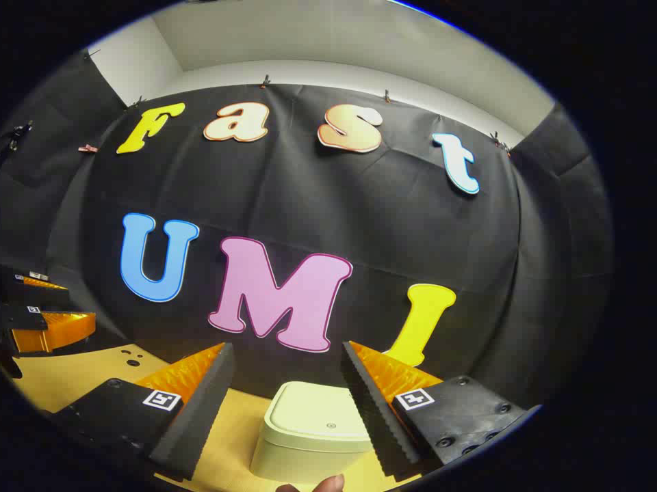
distance from camera to pixel x=274, y=378 (centimetres)? Number only.
53.4

distance from camera to pixel x=275, y=188 (centimetres)? Number only.
55.7

distance from camera to pixel x=305, y=171 (centimetres)? Number only.
56.9

distance from camera to pixel x=171, y=291 (centimetres)? Number only.
50.5

distance from camera to pixel x=340, y=381 (centimetres)? Number only.
53.1

